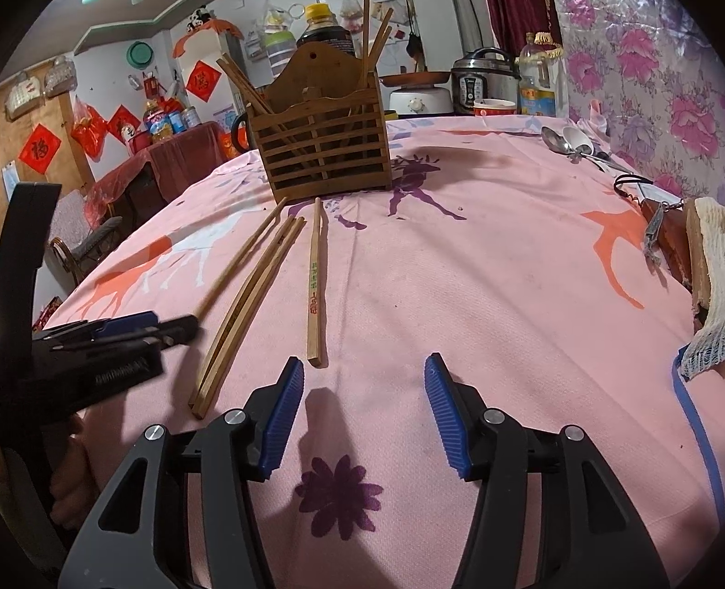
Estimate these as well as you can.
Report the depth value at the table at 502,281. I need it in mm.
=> 155 millimetres
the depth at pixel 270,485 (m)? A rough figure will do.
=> 0.09 metres
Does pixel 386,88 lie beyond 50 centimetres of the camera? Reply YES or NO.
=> YES
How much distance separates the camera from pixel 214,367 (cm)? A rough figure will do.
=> 14 centimetres
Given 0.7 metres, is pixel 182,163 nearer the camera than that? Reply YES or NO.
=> NO
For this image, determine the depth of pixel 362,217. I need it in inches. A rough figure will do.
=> 10 inches
